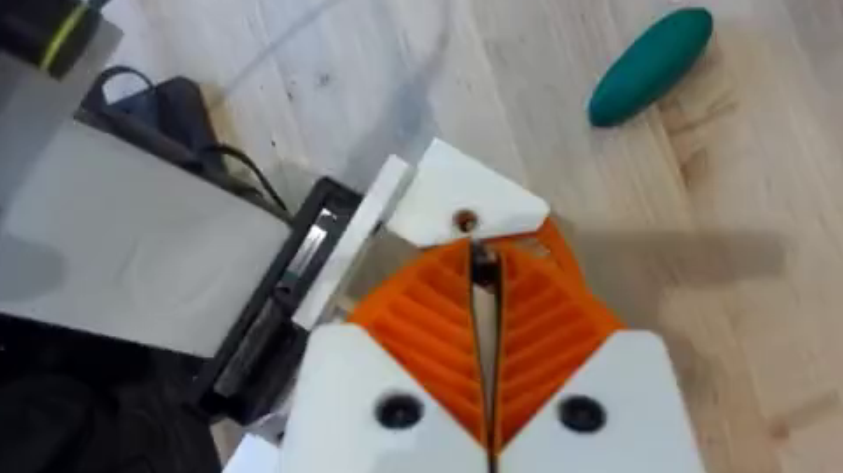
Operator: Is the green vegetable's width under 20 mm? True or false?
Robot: false
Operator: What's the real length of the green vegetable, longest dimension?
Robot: 93 mm
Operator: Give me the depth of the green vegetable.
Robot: 379 mm
